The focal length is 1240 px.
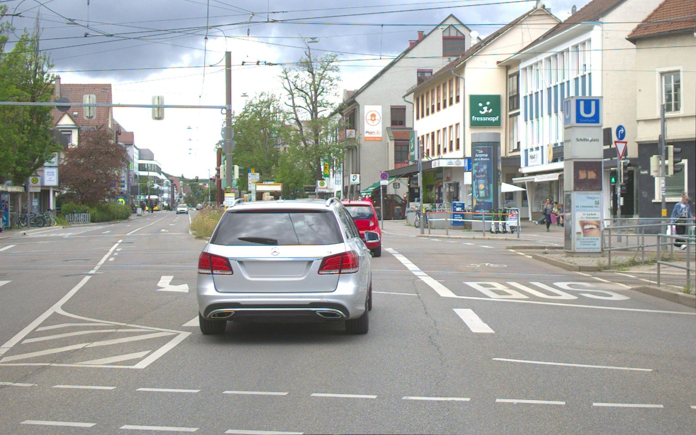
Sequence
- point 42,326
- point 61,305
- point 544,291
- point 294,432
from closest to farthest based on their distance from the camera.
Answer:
1. point 294,432
2. point 42,326
3. point 61,305
4. point 544,291

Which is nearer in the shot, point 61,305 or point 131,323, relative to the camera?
point 131,323

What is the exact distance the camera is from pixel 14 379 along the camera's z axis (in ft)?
33.8

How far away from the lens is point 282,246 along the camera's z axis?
12283 mm

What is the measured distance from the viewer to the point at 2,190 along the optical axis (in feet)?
227

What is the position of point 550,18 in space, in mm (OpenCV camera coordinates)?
(12828, -12103, 77823)

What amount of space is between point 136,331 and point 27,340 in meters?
1.27

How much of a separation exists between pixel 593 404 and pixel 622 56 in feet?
176

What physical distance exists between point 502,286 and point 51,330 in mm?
9270

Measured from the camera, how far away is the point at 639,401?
9269mm

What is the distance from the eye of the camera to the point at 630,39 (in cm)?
6069

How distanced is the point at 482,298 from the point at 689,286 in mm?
5024

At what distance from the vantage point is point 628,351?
486 inches

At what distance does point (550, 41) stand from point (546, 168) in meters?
7.65

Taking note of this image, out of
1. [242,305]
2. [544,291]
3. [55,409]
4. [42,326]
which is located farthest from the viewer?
[544,291]

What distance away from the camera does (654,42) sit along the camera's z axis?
54.9m

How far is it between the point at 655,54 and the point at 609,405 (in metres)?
47.9

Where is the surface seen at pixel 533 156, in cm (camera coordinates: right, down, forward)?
(1117, -337, 7411)

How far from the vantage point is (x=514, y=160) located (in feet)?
244

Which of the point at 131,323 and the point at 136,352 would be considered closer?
the point at 136,352

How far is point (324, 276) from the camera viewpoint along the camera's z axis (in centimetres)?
1222

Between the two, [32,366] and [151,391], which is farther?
[32,366]

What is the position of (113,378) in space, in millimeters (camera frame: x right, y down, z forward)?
(-1951, 1383, 10448)
